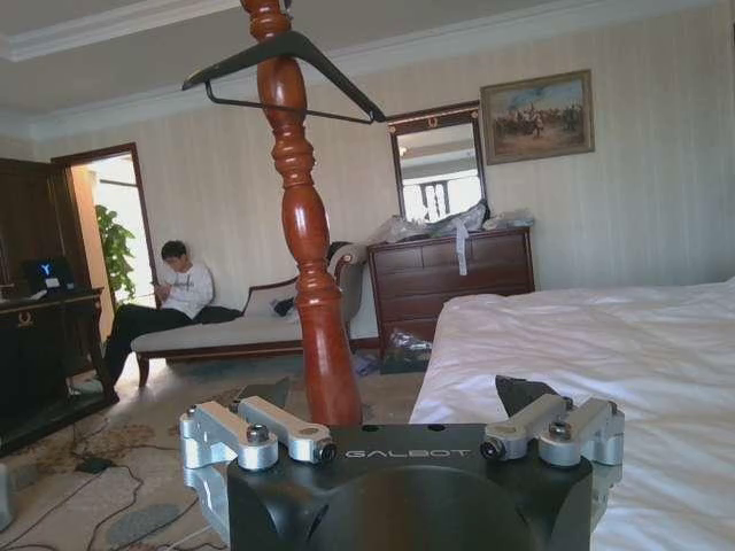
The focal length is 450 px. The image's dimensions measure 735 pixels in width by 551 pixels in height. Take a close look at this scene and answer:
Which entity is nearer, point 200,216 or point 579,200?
point 579,200

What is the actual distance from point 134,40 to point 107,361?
7.712ft

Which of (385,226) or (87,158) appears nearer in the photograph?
(385,226)

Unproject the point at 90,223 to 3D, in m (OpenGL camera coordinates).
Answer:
(-2.914, 0.609, -4.676)

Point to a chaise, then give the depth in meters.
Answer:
(230, 333), 3.405 meters

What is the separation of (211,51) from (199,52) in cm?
9.6

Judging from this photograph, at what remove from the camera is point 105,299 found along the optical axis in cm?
483.7

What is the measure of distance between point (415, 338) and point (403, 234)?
2.548ft

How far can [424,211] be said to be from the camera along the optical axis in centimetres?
372.2

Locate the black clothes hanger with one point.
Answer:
(287, 52)

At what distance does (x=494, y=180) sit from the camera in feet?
11.934

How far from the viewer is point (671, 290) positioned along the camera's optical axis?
1.555m

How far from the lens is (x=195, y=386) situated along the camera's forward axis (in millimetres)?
3382

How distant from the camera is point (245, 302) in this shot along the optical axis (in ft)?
13.658

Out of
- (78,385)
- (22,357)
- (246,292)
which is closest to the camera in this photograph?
(22,357)

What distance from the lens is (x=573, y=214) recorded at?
3.550m

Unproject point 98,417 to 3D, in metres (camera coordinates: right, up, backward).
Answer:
(-1.770, -0.885, -2.923)

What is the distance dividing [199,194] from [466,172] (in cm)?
240.5

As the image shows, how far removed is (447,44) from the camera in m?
3.593
